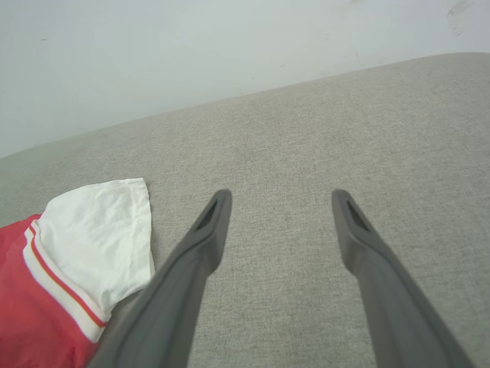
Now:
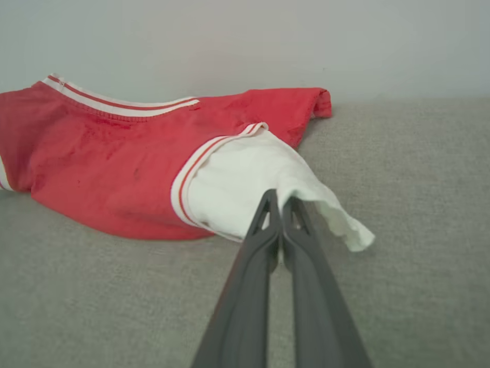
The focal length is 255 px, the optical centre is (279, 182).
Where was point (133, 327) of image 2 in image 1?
[157, 192]
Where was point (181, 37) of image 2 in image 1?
[150, 66]
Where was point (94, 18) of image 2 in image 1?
[80, 59]
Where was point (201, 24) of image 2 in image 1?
[165, 55]
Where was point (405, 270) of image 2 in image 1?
[295, 136]
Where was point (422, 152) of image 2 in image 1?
[307, 96]
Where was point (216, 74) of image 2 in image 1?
[179, 90]
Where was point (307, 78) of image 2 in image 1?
[246, 84]
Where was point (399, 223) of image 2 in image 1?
[294, 122]
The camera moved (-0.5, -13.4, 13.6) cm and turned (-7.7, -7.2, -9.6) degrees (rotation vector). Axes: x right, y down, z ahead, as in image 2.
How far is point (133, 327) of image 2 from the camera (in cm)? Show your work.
Match in image 1: (157, 192)
Lens distortion: too large to triangulate
Depth by eye ~ 15.0 cm
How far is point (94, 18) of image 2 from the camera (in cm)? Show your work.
Match in image 1: (80, 59)
Lens distortion: too large to triangulate
Depth by eye ~ 40.6 cm
